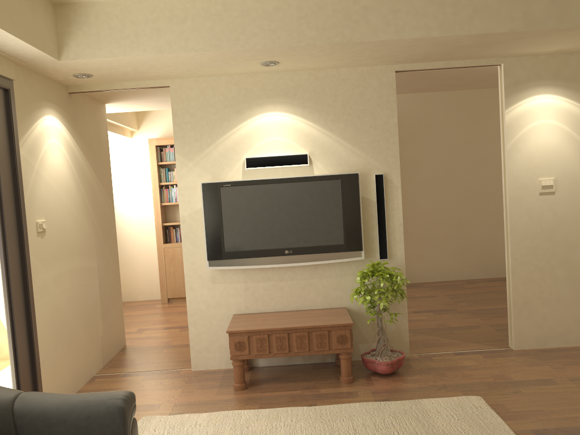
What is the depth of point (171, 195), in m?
7.562
